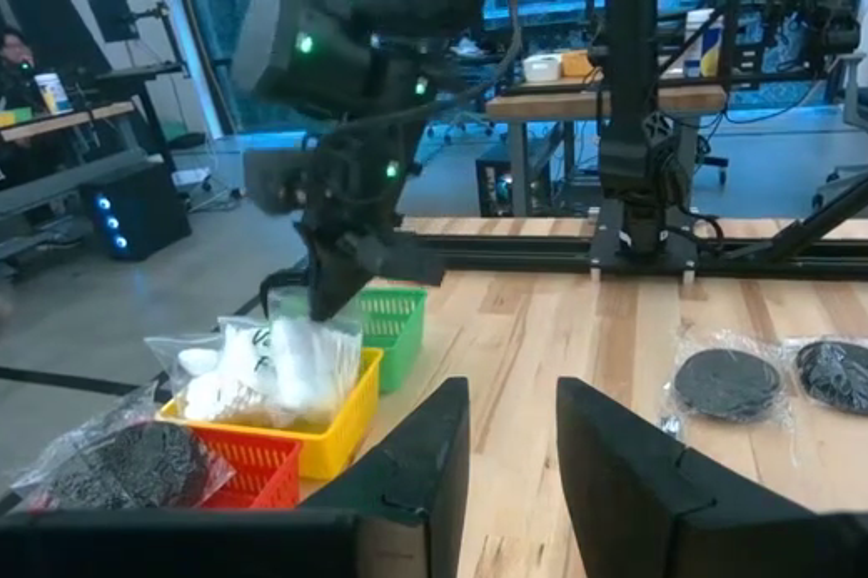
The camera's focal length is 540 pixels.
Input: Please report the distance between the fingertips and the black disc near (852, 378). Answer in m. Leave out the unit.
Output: 0.442
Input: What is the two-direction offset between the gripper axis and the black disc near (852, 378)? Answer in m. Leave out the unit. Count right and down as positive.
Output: 0.297, 0.148
